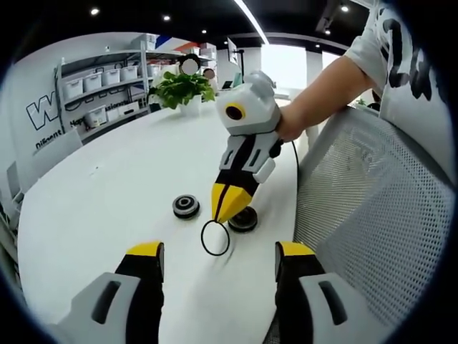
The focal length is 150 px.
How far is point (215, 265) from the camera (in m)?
0.164
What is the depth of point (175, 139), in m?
0.525
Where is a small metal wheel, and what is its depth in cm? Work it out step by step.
Position in the image: (184, 206)
Endpoints: (172, 207), (199, 207)
Size in pixels = 199 - 172 = 27 px
True size ≈ 4.2 cm
Depth = focal length · true size / size in pixels = 150 · 4.2 / 27 = 23.3 cm
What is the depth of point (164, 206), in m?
0.248
